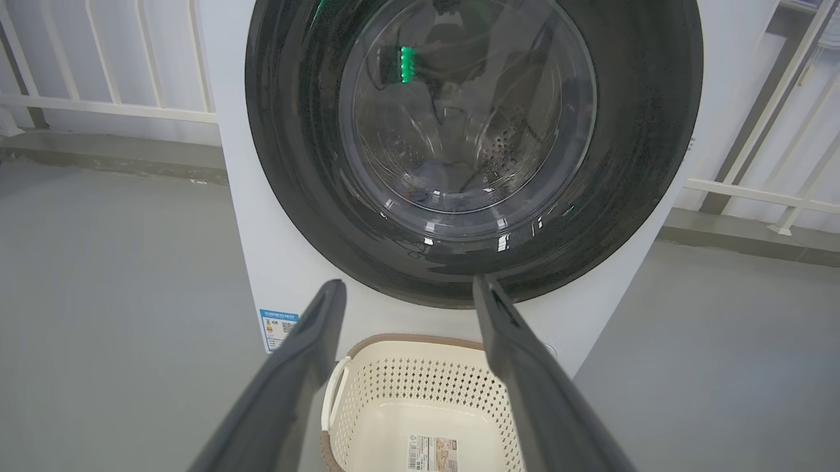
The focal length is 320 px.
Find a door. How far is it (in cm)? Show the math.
Pixel: (643, 130)
Opposite edges: (258, 154), (684, 154)
Apparent size = 684 − 258 = 426 px
True size ≈ 46.8 cm
Depth = focal length × true size ÷ apparent size = 320 × 46.8 ÷ 426 = 35.2 cm
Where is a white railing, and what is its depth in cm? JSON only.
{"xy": [105, 108], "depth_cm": 104.7}
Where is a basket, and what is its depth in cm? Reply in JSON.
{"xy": [420, 387], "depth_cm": 54.6}
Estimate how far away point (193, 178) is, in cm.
108.1
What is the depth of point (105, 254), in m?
0.767
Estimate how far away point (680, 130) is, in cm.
31.8
